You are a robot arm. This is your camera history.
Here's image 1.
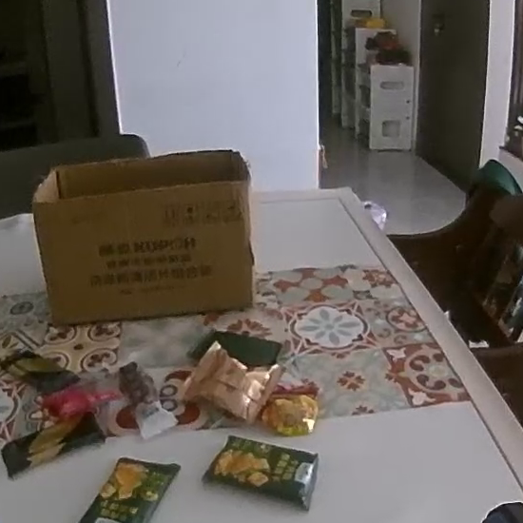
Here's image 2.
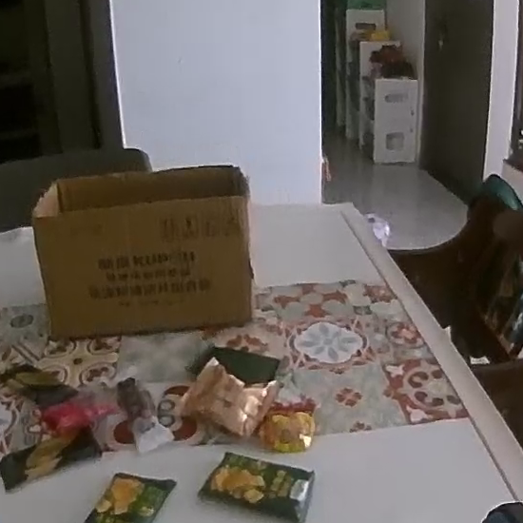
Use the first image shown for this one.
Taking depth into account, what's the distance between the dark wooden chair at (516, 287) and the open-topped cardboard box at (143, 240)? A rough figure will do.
approx 54 cm
